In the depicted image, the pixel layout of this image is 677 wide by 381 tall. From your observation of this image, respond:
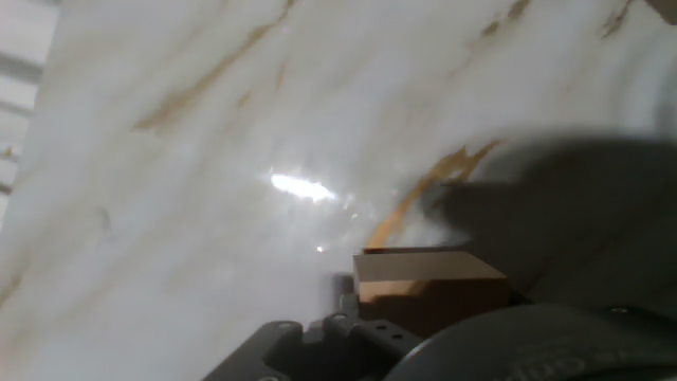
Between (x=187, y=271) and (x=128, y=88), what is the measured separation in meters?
0.114

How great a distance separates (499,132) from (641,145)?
82mm

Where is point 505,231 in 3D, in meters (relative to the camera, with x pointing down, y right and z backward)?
(0.023, 0.093, -0.280)

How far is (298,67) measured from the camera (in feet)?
0.928

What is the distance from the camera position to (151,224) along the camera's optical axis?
0.932 ft

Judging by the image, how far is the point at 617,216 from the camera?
0.279m

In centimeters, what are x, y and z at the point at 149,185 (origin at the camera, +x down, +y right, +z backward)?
(-0.4, -11.6, -28.4)

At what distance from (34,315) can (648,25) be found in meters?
0.401

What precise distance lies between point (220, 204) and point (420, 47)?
15.0 centimetres

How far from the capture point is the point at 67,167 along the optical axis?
0.285 meters

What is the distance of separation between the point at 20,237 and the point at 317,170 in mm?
182

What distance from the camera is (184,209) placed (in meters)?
0.284

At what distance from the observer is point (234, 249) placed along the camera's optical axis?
0.283m

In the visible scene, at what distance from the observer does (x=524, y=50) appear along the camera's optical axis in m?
0.281

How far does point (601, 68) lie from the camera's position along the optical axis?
280 mm

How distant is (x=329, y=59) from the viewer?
283mm

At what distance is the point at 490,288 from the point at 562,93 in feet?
0.535

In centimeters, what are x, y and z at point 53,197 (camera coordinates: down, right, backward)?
(0.3, -17.3, -28.6)
